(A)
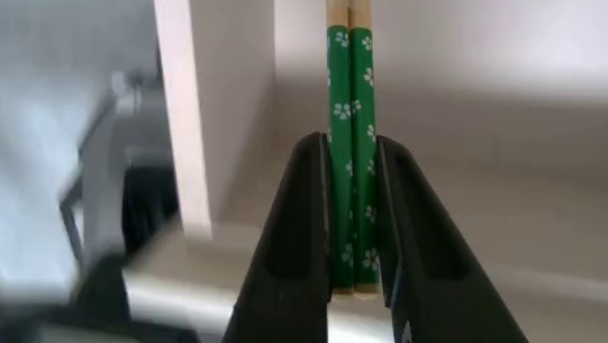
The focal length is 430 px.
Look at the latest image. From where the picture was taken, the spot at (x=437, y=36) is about 302 millimeters away.
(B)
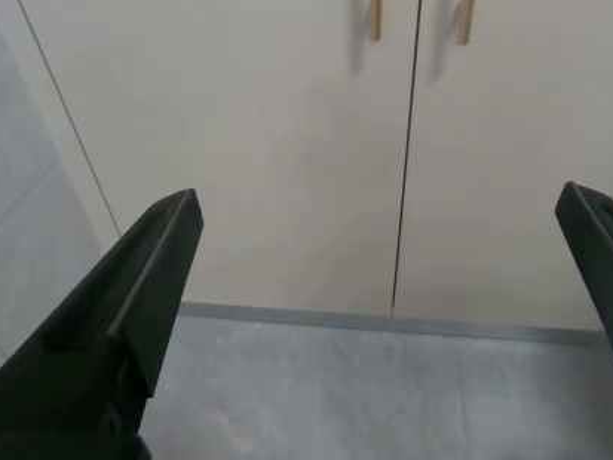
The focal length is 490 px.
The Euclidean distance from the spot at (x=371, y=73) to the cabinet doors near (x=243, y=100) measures 139 millimeters.
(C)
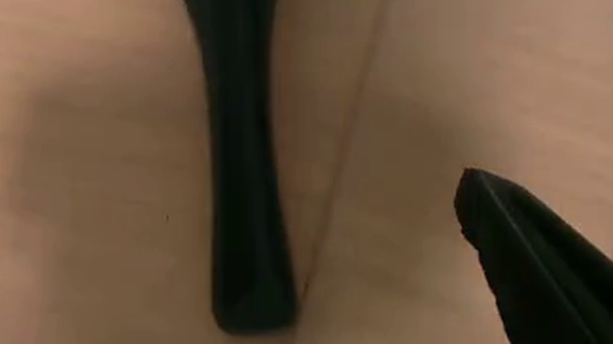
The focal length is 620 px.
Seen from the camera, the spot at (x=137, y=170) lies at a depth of 160 millimeters.
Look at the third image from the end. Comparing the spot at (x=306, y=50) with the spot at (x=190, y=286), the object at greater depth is the spot at (x=306, y=50).
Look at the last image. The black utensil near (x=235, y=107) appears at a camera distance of 161 millimeters.
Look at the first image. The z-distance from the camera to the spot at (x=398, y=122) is 335 millimeters.
